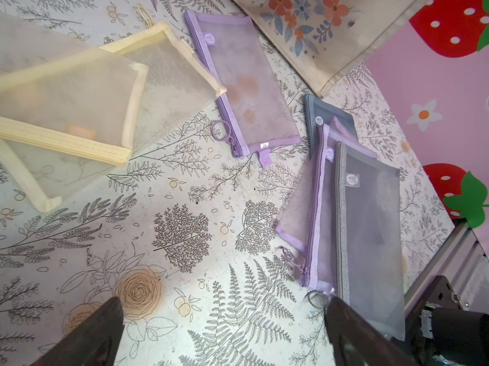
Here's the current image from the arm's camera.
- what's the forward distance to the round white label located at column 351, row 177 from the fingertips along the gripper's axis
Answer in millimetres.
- Roughly 213 mm.
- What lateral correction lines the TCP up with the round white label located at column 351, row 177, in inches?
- Looks like 7.1 in right.
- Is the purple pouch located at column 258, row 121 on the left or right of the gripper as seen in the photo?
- Right, judging by the image.
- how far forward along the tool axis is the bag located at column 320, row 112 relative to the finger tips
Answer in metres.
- Close to 0.296 m.
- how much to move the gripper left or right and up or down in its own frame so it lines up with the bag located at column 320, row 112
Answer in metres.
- The in-plane displacement from the gripper axis to the bag located at column 320, row 112 amounts to 0.153 m right and 0.036 m up.
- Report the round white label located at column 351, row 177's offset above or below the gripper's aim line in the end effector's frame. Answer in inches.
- Move the gripper 1.5 in down.
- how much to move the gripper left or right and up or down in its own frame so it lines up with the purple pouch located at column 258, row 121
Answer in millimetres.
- The gripper should go 43 mm right and 33 mm up.
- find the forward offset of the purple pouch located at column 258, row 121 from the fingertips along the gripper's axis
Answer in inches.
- About 9.4 in, forward only.
